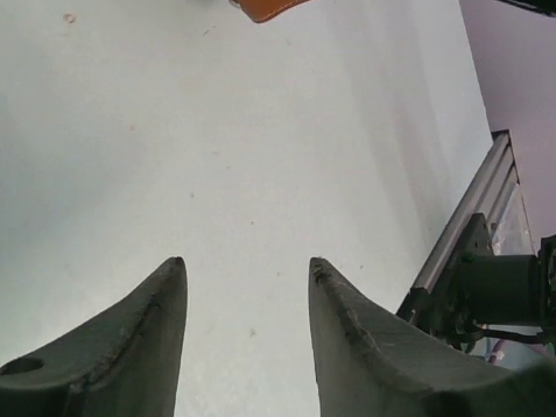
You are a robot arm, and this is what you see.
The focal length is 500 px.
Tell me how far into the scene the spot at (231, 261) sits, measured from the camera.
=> 9.5 inches
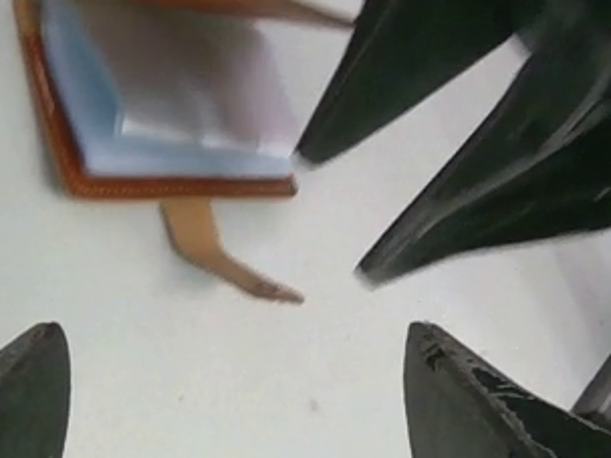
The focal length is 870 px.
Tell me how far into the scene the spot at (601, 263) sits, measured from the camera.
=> 20.9 inches
